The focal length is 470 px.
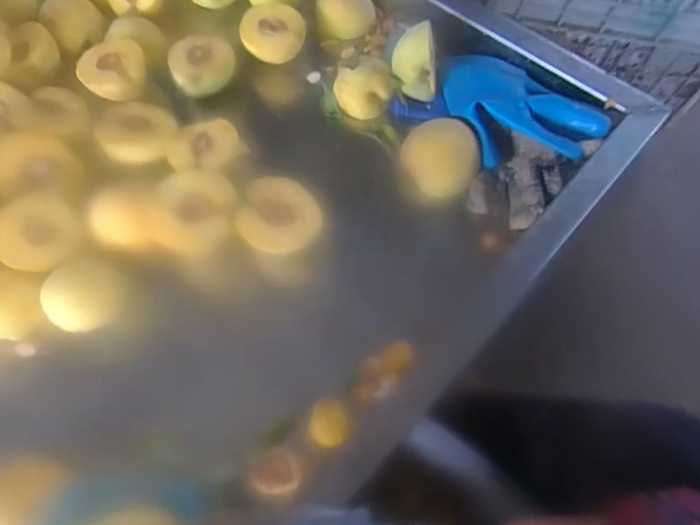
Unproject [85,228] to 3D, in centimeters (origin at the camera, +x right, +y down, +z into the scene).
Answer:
(-22.3, -2.9, 39.5)

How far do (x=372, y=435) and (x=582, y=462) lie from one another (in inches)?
7.93

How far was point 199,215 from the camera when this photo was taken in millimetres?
373

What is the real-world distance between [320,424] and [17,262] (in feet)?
0.924

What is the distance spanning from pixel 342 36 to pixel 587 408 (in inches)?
17.42

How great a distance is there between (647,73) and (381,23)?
0.513 m

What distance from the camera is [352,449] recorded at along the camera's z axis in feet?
1.109

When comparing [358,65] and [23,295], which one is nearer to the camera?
[23,295]

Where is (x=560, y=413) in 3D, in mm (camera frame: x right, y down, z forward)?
(194, 139, 434)

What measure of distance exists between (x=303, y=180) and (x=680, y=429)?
358 millimetres

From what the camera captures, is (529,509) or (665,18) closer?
(529,509)

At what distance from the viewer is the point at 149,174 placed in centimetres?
40.6

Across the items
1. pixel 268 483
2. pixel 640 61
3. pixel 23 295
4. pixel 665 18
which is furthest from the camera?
pixel 640 61

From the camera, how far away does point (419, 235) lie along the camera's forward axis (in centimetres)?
41.7

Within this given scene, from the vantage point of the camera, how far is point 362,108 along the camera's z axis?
46.5 cm

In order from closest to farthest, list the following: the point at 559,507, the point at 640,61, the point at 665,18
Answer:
the point at 559,507 < the point at 665,18 < the point at 640,61

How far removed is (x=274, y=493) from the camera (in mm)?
320

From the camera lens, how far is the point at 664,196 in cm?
131.6

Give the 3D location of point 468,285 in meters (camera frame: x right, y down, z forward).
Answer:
(0.090, 0.017, 0.358)

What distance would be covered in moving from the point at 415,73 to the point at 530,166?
0.134m

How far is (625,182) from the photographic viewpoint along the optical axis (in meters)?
1.117

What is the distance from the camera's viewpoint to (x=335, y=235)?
1.374ft

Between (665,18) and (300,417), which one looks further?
(665,18)
